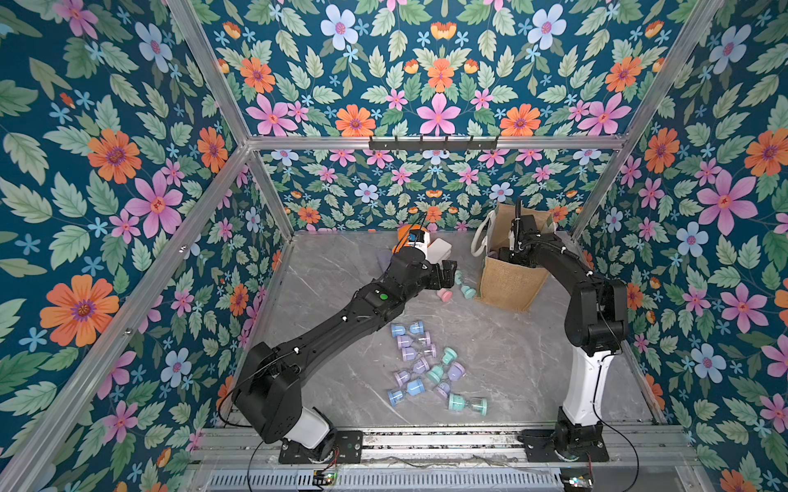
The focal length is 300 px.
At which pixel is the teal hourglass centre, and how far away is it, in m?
(450, 354), 0.883 m
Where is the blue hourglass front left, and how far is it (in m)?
(390, 392), 0.807 m
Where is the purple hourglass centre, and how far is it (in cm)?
(402, 376), 83.2 cm
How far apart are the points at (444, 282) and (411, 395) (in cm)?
34.6
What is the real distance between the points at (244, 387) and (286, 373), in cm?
8.0
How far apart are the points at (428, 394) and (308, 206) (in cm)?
80.5
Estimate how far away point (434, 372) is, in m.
0.845
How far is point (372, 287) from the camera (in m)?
0.605
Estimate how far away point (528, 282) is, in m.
0.889
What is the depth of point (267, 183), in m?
1.057
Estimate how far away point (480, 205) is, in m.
1.171
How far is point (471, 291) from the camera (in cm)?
100.2
